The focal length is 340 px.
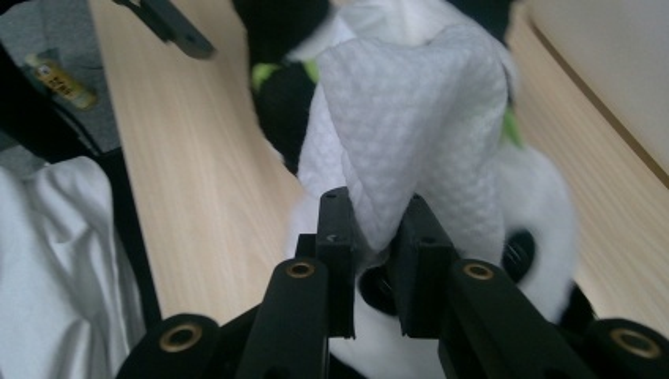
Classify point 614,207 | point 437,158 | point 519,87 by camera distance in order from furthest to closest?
point 519,87, point 614,207, point 437,158

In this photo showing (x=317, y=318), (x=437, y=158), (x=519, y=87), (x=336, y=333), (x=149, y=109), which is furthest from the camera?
(x=149, y=109)

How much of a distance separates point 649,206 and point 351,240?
0.249 meters

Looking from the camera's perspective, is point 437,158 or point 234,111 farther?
point 234,111

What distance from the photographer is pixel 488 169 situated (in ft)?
0.327

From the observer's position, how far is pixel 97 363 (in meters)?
0.265

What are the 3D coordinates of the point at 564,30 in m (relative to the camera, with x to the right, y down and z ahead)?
(0.166, -0.114, 0.245)

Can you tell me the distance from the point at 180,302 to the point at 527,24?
0.341 m

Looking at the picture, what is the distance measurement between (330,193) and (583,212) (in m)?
0.208

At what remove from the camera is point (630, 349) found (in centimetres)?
5.1

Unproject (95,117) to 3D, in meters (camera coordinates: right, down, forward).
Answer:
(-0.776, -0.233, 1.106)

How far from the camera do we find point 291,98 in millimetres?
150

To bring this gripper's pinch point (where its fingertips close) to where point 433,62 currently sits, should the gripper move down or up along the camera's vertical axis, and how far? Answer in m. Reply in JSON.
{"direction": "up", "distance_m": 0.037}

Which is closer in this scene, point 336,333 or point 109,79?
point 336,333

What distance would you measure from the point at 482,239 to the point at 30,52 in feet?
5.576

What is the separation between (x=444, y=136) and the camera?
9.5 cm

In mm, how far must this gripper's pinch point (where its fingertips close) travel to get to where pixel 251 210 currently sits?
151

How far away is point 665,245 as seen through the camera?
213 millimetres

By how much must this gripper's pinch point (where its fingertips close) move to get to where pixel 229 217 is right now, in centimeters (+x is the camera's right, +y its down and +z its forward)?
(-8.4, 1.3, 13.4)

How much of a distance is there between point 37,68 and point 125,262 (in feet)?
3.334

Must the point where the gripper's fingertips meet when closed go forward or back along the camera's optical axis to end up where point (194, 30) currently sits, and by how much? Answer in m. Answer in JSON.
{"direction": "forward", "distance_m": 0.050}

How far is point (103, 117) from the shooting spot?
3.614 feet

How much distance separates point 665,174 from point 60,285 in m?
0.446

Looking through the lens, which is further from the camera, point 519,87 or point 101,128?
point 101,128

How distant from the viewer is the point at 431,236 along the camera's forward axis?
3.03 inches

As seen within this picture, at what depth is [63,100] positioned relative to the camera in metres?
1.128

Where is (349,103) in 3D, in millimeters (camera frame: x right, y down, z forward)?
(4, -21, 83)
